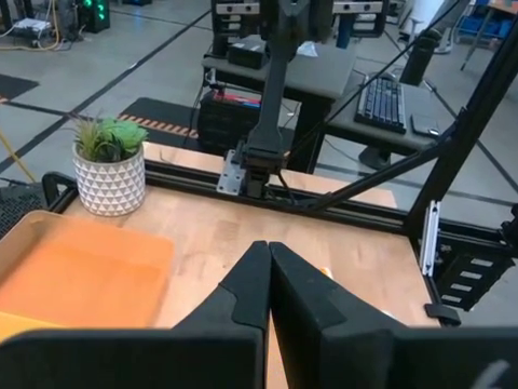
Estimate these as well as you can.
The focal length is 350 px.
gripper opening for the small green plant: 12.0 centimeters.
